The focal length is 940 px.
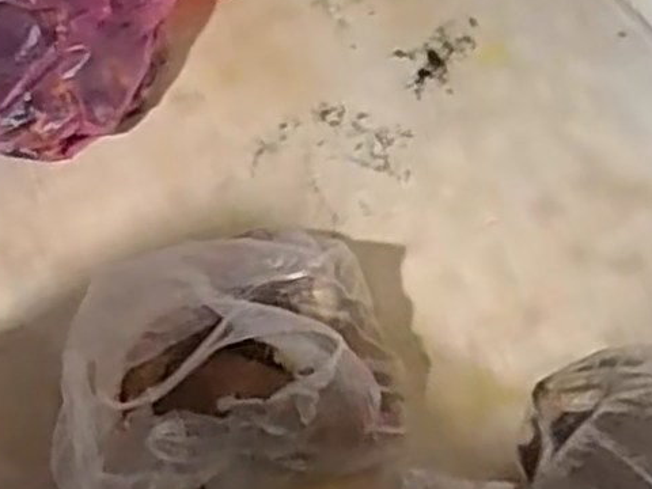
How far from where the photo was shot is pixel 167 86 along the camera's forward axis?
0.853 metres

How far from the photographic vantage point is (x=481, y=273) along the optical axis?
0.792 meters

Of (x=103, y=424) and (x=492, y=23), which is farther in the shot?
(x=492, y=23)

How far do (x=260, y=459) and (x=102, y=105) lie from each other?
1.071 ft

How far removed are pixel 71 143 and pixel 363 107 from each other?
26.4 cm

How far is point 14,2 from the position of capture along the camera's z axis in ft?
2.404

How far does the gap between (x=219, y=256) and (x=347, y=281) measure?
0.093m

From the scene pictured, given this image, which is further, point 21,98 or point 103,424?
point 21,98

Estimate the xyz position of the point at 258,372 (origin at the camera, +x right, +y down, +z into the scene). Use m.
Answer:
(-0.051, 0.094, 0.707)

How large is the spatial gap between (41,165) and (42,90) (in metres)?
0.072

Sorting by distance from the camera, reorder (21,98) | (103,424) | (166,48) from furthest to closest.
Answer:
(166,48) > (21,98) > (103,424)

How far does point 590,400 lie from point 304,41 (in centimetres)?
42.7

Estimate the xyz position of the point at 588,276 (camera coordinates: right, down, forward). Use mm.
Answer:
(208, 23, 801)

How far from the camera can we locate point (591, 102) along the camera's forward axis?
0.857 metres

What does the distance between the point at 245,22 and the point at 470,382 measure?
393 mm

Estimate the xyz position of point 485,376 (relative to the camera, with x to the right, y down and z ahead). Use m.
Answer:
(0.119, 0.100, 0.758)

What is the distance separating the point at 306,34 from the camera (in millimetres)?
902

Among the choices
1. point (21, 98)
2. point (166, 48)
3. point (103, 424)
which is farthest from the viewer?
point (166, 48)

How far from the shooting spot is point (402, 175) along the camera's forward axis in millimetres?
827

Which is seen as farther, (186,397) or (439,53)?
(439,53)

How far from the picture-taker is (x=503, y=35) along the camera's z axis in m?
0.894

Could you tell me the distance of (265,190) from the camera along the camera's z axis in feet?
2.684

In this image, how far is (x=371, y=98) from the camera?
861 millimetres
